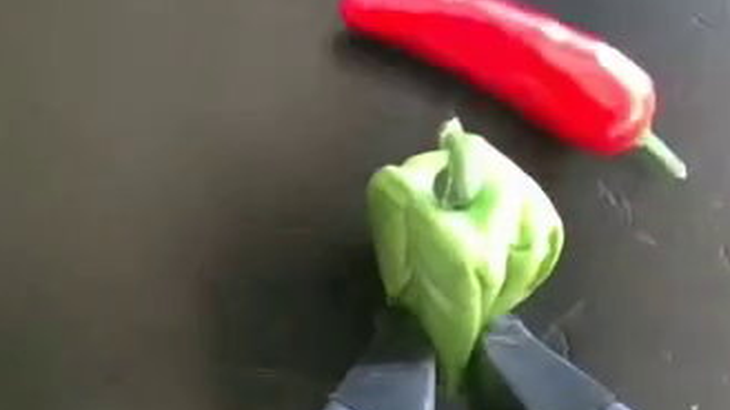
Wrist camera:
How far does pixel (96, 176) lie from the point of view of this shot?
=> It's 12.2 centimetres away.
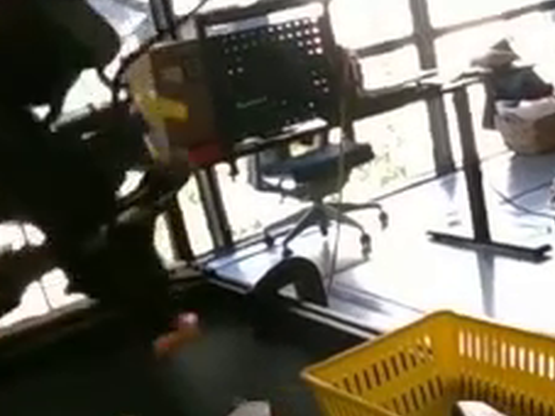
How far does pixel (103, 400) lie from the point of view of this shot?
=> It's 62.5 centimetres away.
